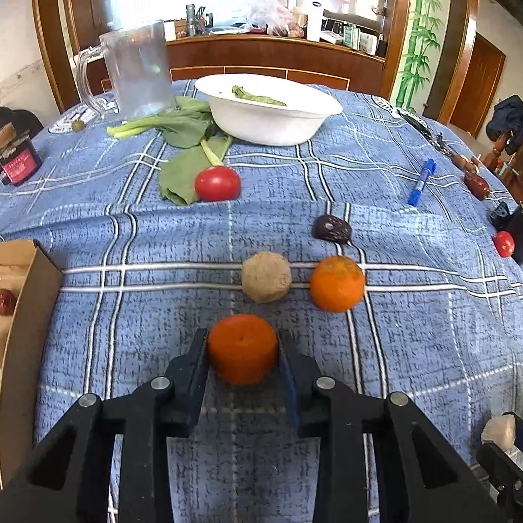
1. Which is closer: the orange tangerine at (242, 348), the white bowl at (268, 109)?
the orange tangerine
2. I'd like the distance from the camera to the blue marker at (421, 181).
0.207 meters
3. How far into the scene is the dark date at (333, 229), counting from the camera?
0.154 meters
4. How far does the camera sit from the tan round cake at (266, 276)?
0.132 meters
